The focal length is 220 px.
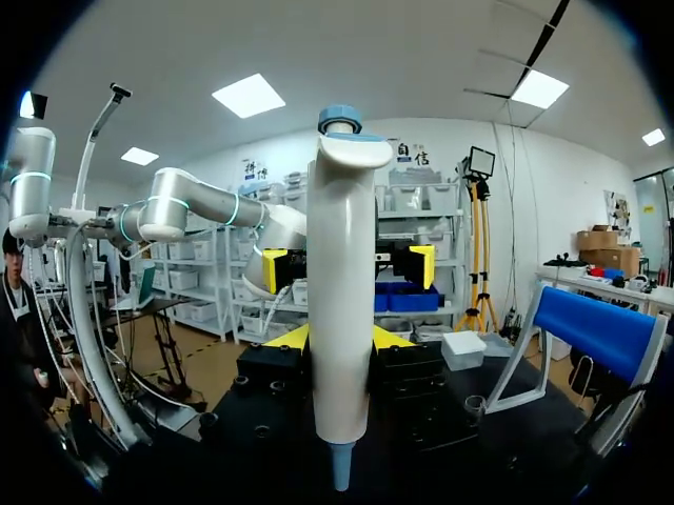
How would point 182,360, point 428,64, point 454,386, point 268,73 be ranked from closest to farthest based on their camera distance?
point 454,386, point 428,64, point 268,73, point 182,360

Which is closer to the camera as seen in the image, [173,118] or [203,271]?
[173,118]

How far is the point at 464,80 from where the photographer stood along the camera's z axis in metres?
1.432

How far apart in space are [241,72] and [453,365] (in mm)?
2387

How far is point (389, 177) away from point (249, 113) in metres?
1.749

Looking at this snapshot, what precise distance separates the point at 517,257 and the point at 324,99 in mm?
2798

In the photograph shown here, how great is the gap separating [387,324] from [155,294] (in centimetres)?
366.9

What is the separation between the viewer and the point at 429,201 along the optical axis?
180.1 centimetres

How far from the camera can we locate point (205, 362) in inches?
65.16

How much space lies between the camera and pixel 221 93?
155.3cm

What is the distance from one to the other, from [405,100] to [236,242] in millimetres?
2516

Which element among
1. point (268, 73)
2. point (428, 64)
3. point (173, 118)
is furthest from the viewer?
point (173, 118)

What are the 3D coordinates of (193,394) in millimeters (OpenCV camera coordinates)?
(-1115, 1115, 1110)

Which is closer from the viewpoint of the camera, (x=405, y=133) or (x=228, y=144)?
(x=405, y=133)

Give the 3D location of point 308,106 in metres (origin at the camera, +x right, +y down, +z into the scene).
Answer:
(-0.367, -1.535, 2.085)

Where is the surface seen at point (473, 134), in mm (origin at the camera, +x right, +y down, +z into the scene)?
(1608, -1365, 2107)

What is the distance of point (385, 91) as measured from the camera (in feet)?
5.951

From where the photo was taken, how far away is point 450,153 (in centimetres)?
218.2

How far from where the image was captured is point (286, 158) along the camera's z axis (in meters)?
2.611

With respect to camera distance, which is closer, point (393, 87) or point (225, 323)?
point (393, 87)

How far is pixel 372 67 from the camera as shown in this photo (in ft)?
4.847

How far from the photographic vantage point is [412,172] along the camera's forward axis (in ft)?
7.430

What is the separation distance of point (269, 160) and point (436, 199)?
211.8 centimetres
